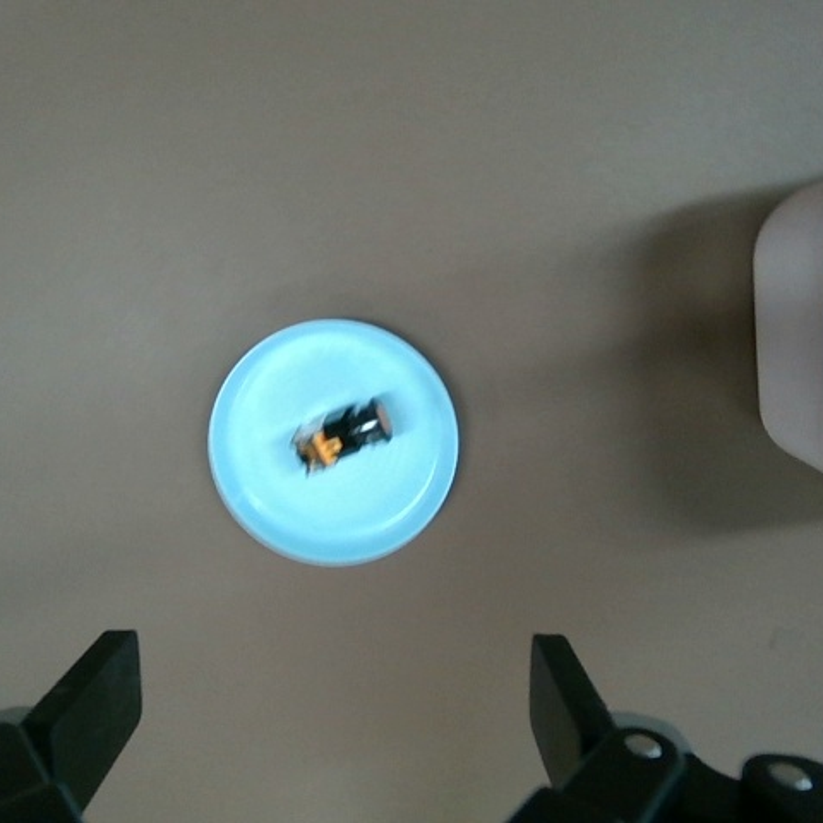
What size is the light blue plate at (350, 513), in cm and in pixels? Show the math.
Physical span ≈ 18.6 cm
Opposite edges: (210, 442), (456, 442)
Span in the image = 456 − 210 = 246 px
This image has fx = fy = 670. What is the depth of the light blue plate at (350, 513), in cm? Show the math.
Depth = focal length × physical span ÷ span in the image = 670 × 18.6 ÷ 246 = 50.7 cm
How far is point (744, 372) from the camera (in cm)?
49.8
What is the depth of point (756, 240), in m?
0.463
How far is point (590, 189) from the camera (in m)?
0.474
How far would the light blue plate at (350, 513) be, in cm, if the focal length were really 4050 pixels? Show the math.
Depth = focal length × physical span ÷ span in the image = 4050 × 18.6 ÷ 246 = 306.2 cm
